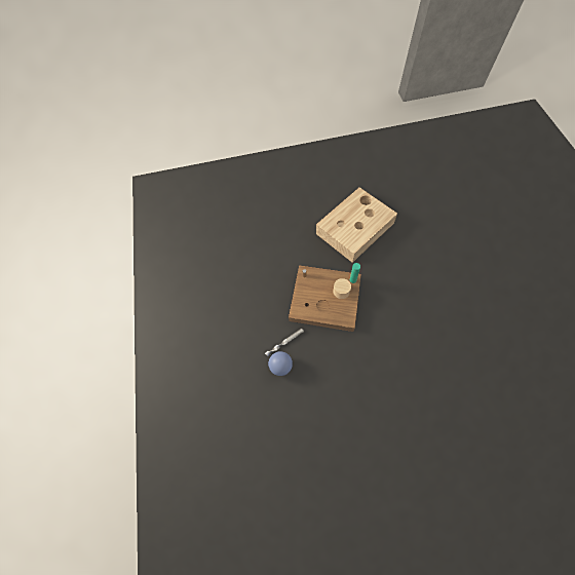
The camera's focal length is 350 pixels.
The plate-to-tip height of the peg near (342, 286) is 2.2 centimetres.
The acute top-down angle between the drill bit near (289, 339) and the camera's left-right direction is 35°.
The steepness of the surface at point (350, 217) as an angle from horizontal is 1°.
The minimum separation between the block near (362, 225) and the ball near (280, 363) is 22.5 centimetres.
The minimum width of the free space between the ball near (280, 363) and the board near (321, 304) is 6.4 centimetres.
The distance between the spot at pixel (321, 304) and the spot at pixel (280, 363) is 13.6 centimetres.
